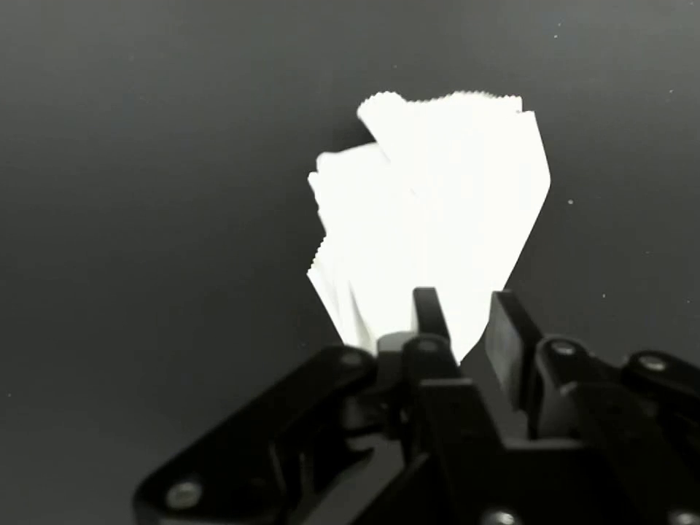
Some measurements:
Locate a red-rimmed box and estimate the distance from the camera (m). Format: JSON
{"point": null, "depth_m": null}

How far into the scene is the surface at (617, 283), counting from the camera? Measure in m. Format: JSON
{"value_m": 0.295}

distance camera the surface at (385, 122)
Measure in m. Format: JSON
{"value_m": 0.264}

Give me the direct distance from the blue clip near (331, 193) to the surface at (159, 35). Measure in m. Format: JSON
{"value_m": null}

